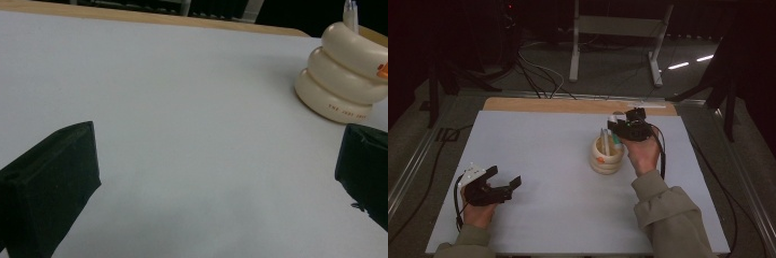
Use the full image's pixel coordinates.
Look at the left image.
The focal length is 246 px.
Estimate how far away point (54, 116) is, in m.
0.190
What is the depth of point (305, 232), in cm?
17.7
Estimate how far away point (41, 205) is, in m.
0.057
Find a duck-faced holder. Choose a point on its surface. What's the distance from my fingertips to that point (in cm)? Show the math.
Where the fingertips would meet: at (216, 137), depth ≈ 11.2 cm
Duck-faced holder: at (352, 71), depth ≈ 27.2 cm
Ahead = object depth − fingertip depth = 27.2 − 11.2 = 16.0 cm
Right of the fingertips ≈ 16.8 cm
Down from the fingertips ≈ -6.3 cm
Straight-line distance = √(ahead² + right² + down²) = √(16.0² + 16.8² + (-6.3)²) = 24.0 cm
